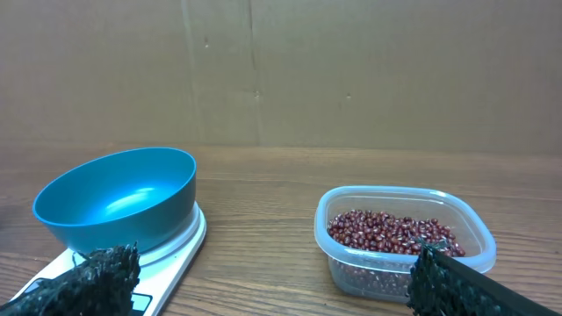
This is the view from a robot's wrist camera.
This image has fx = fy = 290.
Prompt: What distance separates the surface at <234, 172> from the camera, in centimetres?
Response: 54.8 cm

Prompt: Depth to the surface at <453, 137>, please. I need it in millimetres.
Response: 573 mm

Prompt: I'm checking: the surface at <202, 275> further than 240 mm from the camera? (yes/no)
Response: yes

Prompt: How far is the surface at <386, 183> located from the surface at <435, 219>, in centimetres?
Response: 16.5 cm

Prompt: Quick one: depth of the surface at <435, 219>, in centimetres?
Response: 32.1 cm

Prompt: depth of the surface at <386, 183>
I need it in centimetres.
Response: 48.5 cm

